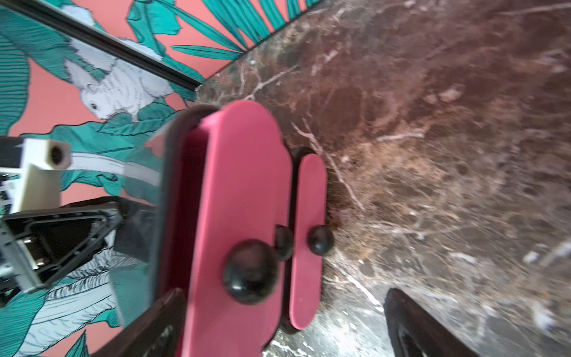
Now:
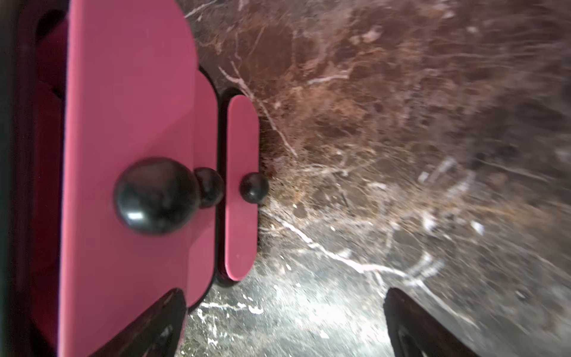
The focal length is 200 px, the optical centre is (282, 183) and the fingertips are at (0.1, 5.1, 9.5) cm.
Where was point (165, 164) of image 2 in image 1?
[257, 247]
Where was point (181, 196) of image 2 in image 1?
[268, 273]
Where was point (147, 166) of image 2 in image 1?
[245, 250]
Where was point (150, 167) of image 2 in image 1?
[247, 250]
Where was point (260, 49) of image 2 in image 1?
[330, 108]
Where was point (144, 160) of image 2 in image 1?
[242, 243]
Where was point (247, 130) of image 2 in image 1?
[315, 185]
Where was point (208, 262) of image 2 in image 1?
[276, 310]
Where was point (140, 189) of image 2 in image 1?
[240, 269]
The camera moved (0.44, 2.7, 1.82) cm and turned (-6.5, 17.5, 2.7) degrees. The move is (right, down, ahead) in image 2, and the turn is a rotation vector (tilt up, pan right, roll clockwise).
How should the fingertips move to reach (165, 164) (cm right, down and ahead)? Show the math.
In image 1: (257, 247)
Lens distortion: small, but non-square pixels can throw off triangulation
Depth by eye ≈ 8.7 cm
Right of the camera = (x - centre x) × depth / focal length = (165 - 282) × 8.7 / 200 = -5.1 cm
Down from the camera = (y - centre y) × depth / focal length = (164 - 183) × 8.7 / 200 = -0.8 cm
From the fingertips = (right, down, depth) - fingertips = (-5.1, -0.8, 8.7) - (0.1, 5.1, 9.5) = (-5.2, -5.9, -0.8) cm
Between the fingers? no
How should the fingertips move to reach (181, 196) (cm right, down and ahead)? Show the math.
In image 1: (268, 273)
Lens distortion: small, but non-square pixels can throw off triangulation
Depth by eye ≈ 8.6 cm
Right of the camera = (x - centre x) × depth / focal length = (181 - 282) × 8.6 / 200 = -4.3 cm
Down from the camera = (y - centre y) × depth / focal length = (196 - 183) × 8.6 / 200 = 0.6 cm
From the fingertips = (right, down, depth) - fingertips = (-4.3, 0.6, 8.6) - (0.1, 5.1, 9.5) = (-4.4, -4.5, -0.9) cm
Between the fingers? no
